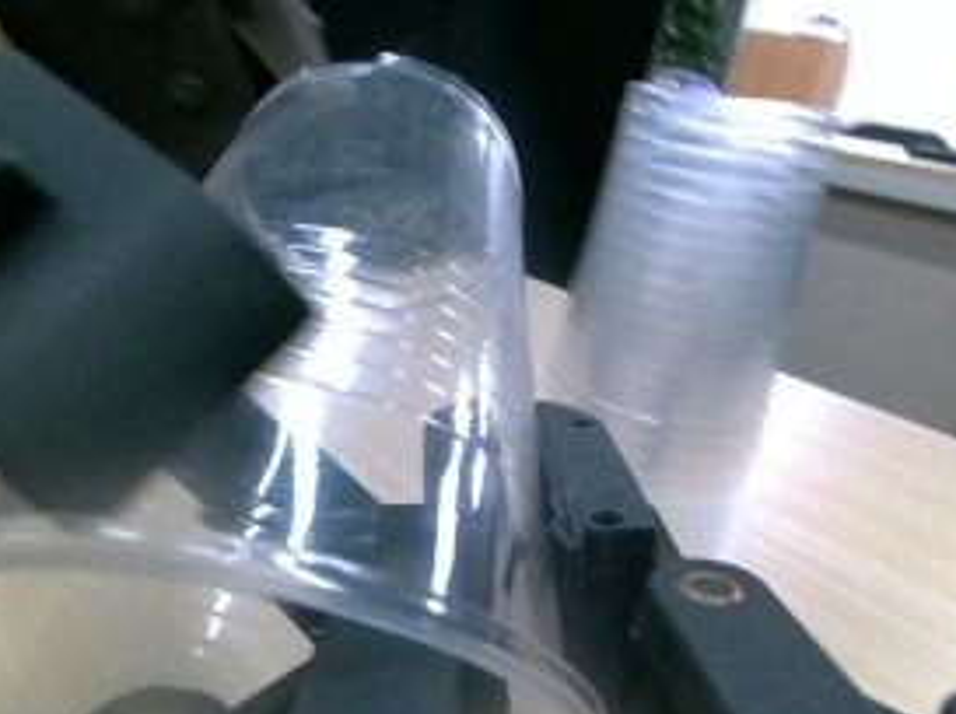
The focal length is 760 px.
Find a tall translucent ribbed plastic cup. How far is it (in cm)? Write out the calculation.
Pixel: (684, 281)
Endpoints: (570, 285), (781, 338)
Size in pixels = √((781 - 570)² + (338 - 285)²) = 218 px
Real size ≈ 5.4 cm
Depth = focal length × real size / size in pixels = 760 × 5.4 / 218 = 18.8 cm
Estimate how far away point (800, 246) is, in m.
0.180
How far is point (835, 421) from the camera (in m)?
0.482
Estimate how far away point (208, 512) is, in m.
0.062
